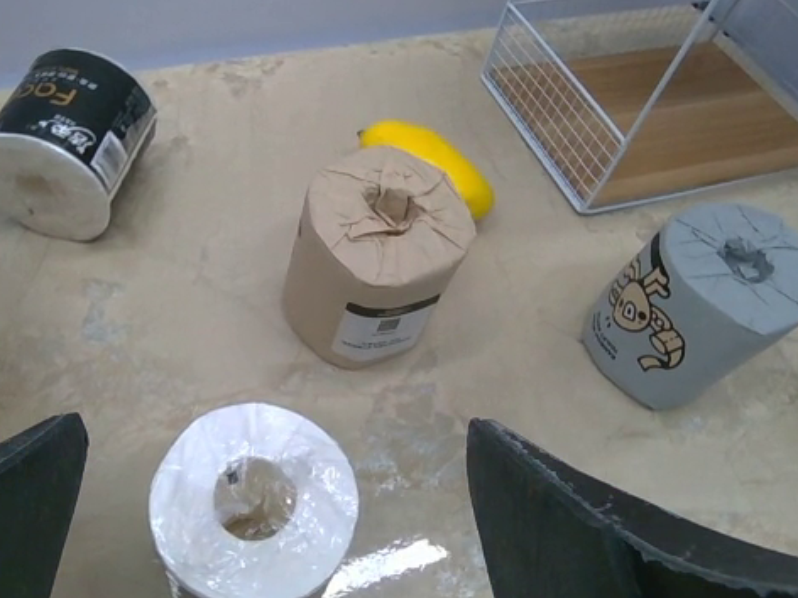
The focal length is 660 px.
If I exchange the positions of the grey roll seen at x=726, y=279 and the tan roll seen at x=388, y=228, which way does the tan roll seen at x=388, y=228 travel in this photo, left or right?
A: right
B: left
A
Is it false or true that the tan roll seen at x=388, y=228 lies on the side of the grey roll seen at x=726, y=279 opposite the left?
A: false
B: true
A
Would nudging the yellow fruit seen at x=470, y=178 a little to the left in the camera's view make the gap between the yellow fruit seen at x=470, y=178 and the gripper smaller or larger?
A: smaller
B: larger
A
